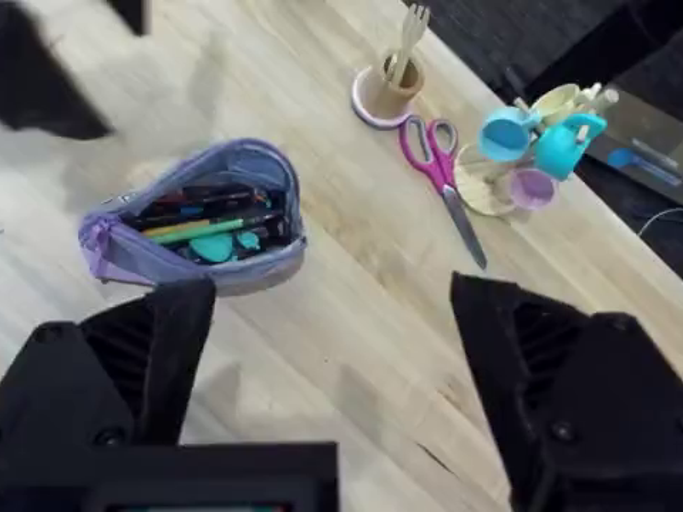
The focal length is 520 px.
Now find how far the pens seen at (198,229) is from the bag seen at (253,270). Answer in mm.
68
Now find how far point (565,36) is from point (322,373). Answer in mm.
1955
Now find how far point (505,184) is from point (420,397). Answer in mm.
286
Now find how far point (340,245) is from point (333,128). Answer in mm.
145
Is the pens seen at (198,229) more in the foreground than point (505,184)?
yes
